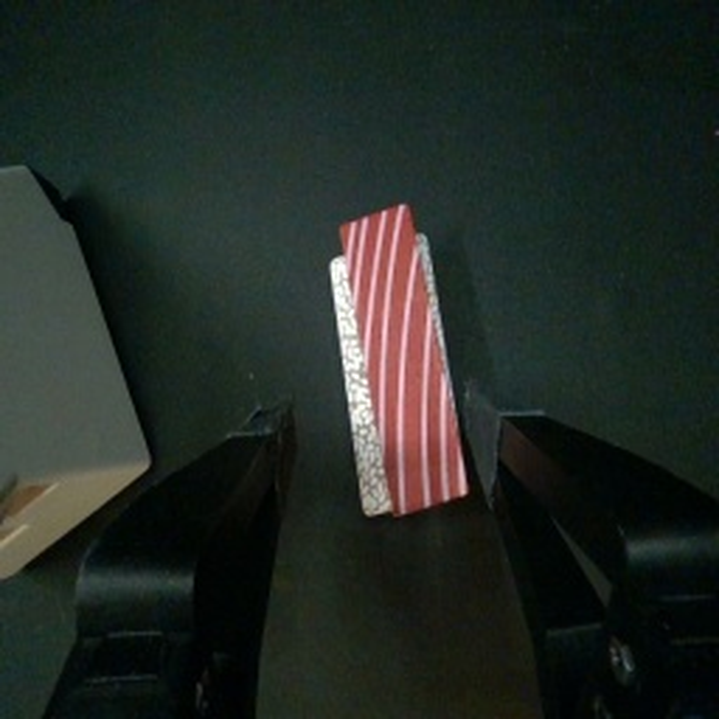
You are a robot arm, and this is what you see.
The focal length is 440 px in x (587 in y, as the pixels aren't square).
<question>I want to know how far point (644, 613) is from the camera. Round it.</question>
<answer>About 7 centimetres.</answer>
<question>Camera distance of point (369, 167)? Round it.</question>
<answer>17 centimetres, roughly.</answer>
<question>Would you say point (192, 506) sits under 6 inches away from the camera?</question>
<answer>Yes</answer>
